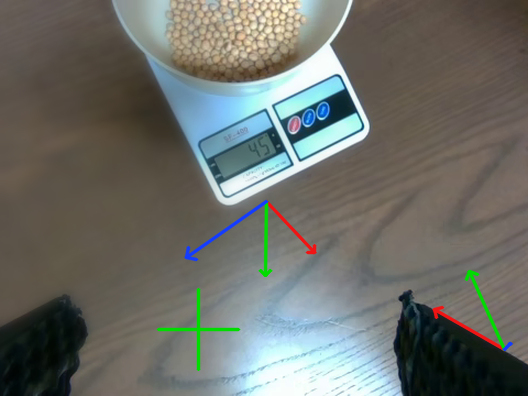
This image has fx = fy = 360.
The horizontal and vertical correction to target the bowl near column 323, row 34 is 5.7 centimetres right and 6.6 centimetres up.
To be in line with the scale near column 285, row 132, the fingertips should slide 3.6 centimetres right.
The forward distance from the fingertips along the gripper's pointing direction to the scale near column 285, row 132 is 23.7 centimetres.
